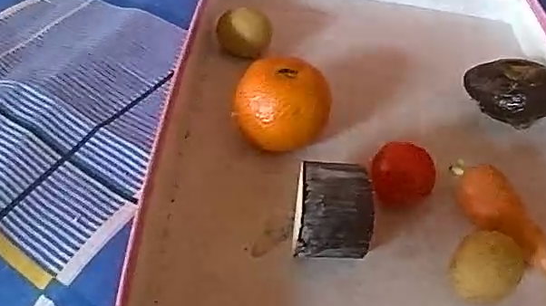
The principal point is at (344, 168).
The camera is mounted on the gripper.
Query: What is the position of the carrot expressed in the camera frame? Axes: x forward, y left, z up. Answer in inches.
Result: 8.2, -2.2, -0.1
